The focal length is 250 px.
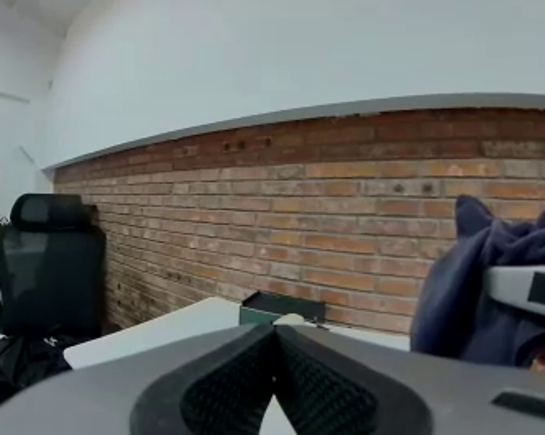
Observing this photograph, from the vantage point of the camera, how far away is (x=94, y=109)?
1.323m

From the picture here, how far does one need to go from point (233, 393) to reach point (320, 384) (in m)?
0.031

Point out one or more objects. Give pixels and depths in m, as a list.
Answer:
- cloth [483, 281]: 0.149 m

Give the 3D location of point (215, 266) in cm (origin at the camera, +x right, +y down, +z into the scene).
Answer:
(-23.5, 20.7, 101.3)

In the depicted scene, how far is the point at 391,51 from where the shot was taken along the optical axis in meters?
0.551

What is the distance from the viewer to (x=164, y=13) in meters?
1.008

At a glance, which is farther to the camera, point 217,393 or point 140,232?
point 140,232

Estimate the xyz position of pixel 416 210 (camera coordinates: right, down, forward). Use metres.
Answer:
(0.423, -0.016, 0.670)

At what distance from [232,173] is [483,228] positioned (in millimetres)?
897

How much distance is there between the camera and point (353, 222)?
0.757m

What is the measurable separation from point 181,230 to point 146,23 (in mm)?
1189

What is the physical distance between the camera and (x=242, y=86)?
0.775 meters

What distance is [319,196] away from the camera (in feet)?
2.656

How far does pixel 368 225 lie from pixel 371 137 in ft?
0.918

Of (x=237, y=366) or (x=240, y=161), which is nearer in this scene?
(x=237, y=366)

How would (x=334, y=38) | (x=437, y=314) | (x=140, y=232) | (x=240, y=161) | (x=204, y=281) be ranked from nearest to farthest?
(x=437, y=314)
(x=334, y=38)
(x=240, y=161)
(x=204, y=281)
(x=140, y=232)

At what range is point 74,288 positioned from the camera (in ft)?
3.038

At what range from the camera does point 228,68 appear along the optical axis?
801 mm
